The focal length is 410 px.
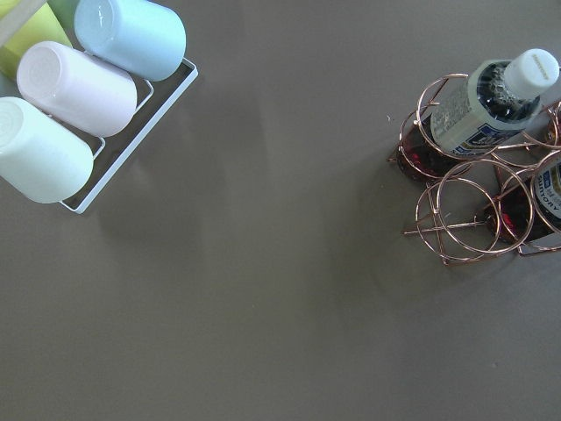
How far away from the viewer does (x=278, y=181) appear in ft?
1.589

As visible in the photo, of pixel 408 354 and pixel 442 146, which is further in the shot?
pixel 408 354

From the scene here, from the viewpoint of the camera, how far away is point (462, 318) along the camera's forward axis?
1.470 feet

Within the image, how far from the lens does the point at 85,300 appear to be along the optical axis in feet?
1.488

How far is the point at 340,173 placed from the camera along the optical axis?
1.596ft

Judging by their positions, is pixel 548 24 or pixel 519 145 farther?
pixel 548 24

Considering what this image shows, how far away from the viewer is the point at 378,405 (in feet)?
1.404

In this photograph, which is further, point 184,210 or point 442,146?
point 184,210

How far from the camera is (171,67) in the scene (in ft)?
1.380

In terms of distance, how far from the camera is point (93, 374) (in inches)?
17.16

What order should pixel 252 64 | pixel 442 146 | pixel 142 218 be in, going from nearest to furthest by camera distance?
1. pixel 442 146
2. pixel 142 218
3. pixel 252 64

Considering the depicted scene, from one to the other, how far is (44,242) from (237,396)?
279 mm

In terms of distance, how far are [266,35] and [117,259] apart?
33.5 centimetres

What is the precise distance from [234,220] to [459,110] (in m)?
0.261

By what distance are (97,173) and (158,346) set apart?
0.706ft

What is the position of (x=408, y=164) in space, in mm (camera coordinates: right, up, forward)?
(140, 53, 449)

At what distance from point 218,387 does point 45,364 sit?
19.0cm

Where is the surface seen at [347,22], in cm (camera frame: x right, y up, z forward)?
(8.7, 24.9, 53.3)

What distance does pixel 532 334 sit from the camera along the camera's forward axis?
444mm

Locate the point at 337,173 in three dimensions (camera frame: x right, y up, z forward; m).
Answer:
(0.067, 0.047, 0.487)

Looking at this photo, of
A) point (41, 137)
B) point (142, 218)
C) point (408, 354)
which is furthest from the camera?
point (142, 218)

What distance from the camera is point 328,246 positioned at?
467 millimetres

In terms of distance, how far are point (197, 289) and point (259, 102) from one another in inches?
9.41
